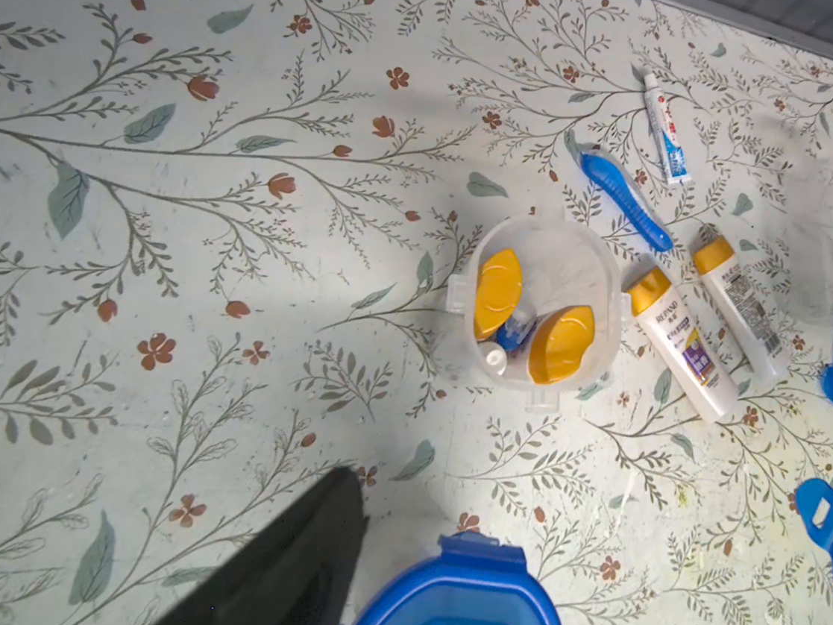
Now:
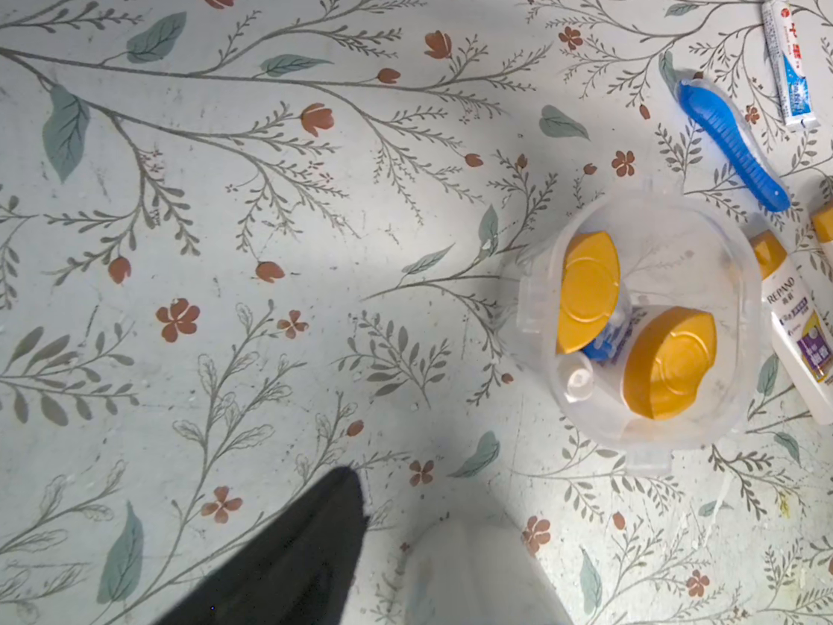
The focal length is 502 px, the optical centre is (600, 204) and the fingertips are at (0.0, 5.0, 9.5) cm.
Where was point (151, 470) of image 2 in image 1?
[125, 481]
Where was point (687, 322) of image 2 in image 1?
[572, 311]
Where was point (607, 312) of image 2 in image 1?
[513, 303]
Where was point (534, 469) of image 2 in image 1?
[464, 471]
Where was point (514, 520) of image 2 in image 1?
[448, 516]
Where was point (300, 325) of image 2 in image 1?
[262, 353]
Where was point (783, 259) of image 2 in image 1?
[668, 287]
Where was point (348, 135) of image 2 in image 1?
[308, 197]
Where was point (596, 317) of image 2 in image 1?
[504, 307]
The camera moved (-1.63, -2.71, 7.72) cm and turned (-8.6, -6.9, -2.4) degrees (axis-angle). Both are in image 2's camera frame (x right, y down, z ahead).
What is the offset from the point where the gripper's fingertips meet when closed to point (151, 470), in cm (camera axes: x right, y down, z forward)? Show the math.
In image 1: (125, 481)
Lens distortion: small
Without the rotation = (125, 481) rotated by (8.6, 6.9, 2.4) degrees = (244, 354)
Parallax in y = 354 - 470 = -116 px
Pixels from centre = 354 - 204 = 150 px
Depth = (focal length * move down - pixels from centre * move ahead) / parallax = (502 * (-2.71) - 150 * 7.72) / (-116) = (-1360.42 - 1158) / (-116) = -2518.42 / (-116) = 21.7 cm
Right of the camera ~ -19.5 cm
Down from the camera ~ 10.8 cm
From the fingertips = (right, down, depth) - fingertips = (-19.5, 10.8, 21.7) - (0.0, 5.0, 9.5) = (-19.5, 5.8, 12.2) cm
Between the fingers? no
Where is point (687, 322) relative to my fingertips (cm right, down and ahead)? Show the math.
In image 1: (572, 311)
Lens distortion: small
Without the rotation = (572, 311) rotated by (8.6, 6.9, 2.4) degrees = (630, 234)
Parallax in y = 234 - 322 = -88 px
Pixels from centre = 234 - 204 = 30 px
Depth = (focal length * move down - pixels from centre * move ahead) / parallax = (502 * (-2.71) - 30 * 7.72) / (-88) = (-1360.42 - 231.6) / (-88) = -1592.02 / (-88) = 18.1 cm
Right of the camera ~ 3.1 cm
Down from the camera ~ 4.0 cm
From the fingertips = (right, down, depth) - fingertips = (3.1, 4.0, 18.1) - (0.0, 5.0, 9.5) = (3.1, -1.0, 8.6) cm
Between the fingers? no
